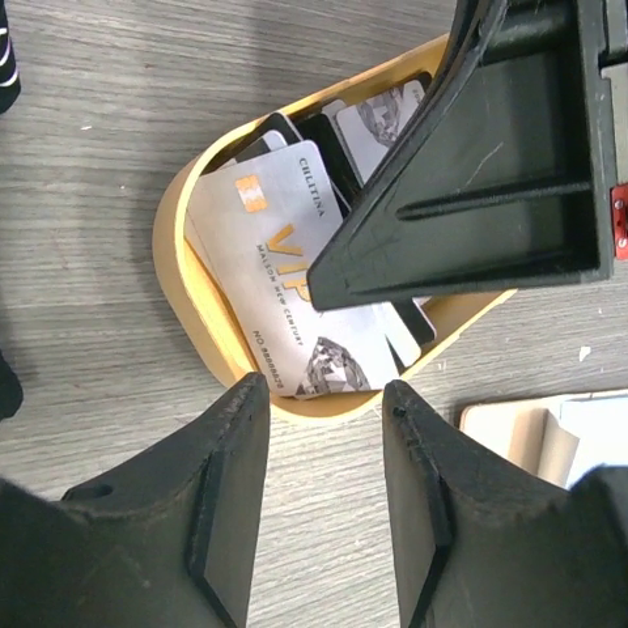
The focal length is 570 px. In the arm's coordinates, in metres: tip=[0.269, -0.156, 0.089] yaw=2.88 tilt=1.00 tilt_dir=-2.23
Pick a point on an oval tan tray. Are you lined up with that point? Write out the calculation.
Oval tan tray: pixel (199, 304)
Spot straight below the gripper: (223, 367)
Gap right in the image ≈ -0.023 m
Gap up in the image ≈ 0.022 m
Image right, in the arm's axes = (cos(yaw), sin(yaw)) = (cos(2.88), sin(2.88)) = (-0.966, 0.259)
Image up, in the arm's axes = (-sin(yaw), cos(yaw)) = (-0.259, -0.966)
Move = gap right * image right + gap up * image up = -0.023 * (-0.966, 0.259) + 0.022 * (-0.259, -0.966) = (0.017, -0.027) m
Goal = tip + move = (0.269, -0.156) + (0.017, -0.027) = (0.286, -0.183) m
Distance to move = sqrt(0.017^2 + (-0.027)^2) = 0.032 m
Lined up (within 0.02 m)? 0.032 >= 0.02, so no
